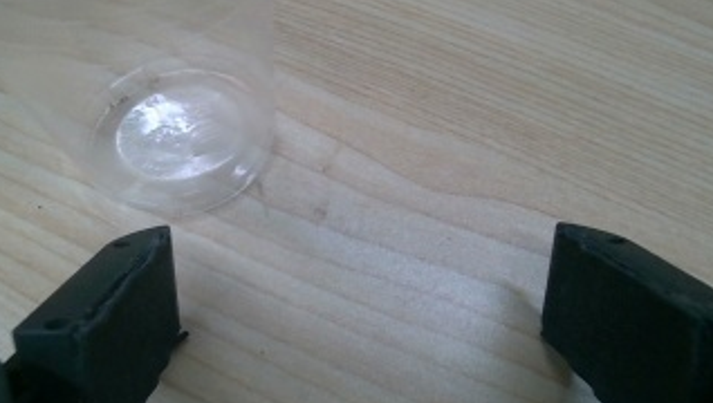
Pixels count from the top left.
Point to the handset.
No handset in view, so I can't say.
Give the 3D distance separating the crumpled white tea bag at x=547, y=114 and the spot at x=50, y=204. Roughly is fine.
The camera can't see the crumpled white tea bag from here.
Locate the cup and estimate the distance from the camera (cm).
x=180, y=139, 12 cm
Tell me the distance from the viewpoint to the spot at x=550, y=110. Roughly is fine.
The camera is 14 cm from the spot at x=550, y=110.
